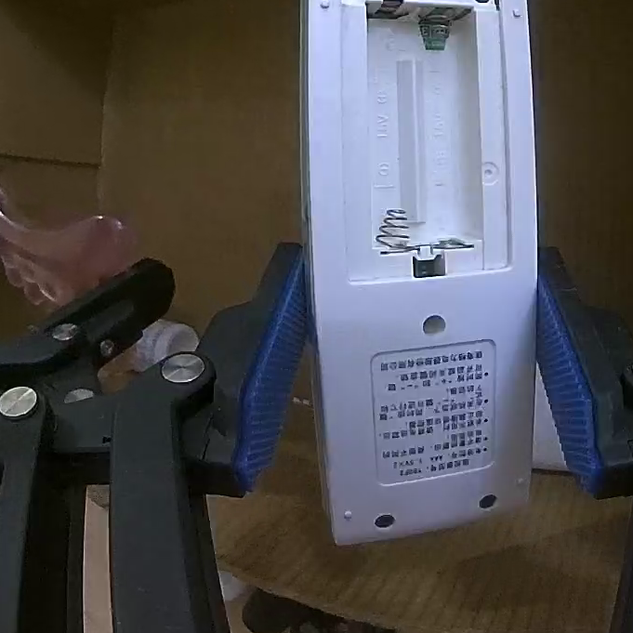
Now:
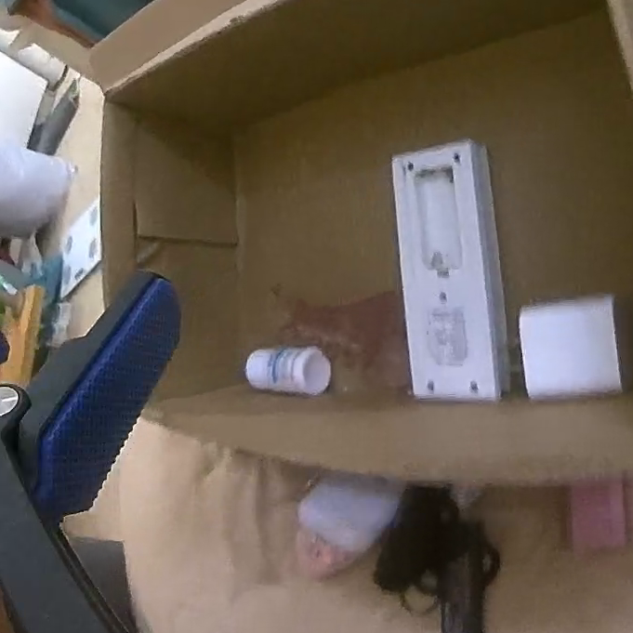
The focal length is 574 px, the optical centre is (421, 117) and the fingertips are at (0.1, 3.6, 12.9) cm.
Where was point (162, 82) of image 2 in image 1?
out of view
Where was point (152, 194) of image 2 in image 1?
out of view
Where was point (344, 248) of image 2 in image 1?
[238, 197]
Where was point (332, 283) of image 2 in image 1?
[213, 243]
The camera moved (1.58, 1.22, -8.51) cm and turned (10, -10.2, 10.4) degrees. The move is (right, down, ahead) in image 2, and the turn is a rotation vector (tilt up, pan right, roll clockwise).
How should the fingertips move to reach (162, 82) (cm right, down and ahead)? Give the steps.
Match in image 1: out of view, so can't triangulate
Estimated depth ≈ 28.7 cm
Right of the camera ≈ -14.0 cm
Down from the camera ≈ -1.9 cm
From the fingertips = (right, down, depth) − fingertips = (-14.0, -1.9, 28.7) − (0.1, 3.6, 12.9) = (-14.1, -5.5, 15.8) cm
Would the fingertips close on that exact spot? no
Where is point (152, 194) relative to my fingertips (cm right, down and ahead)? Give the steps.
Match in image 1: out of view, so can't triangulate
Estimated depth ≈ 31.0 cm
Right of the camera ≈ -15.9 cm
Down from the camera ≈ 4.6 cm
From the fingertips = (right, down, depth) − fingertips = (-15.9, 4.6, 31.0) − (0.1, 3.6, 12.9) = (-16.0, 1.0, 18.1) cm
Would the fingertips close on that exact spot? no
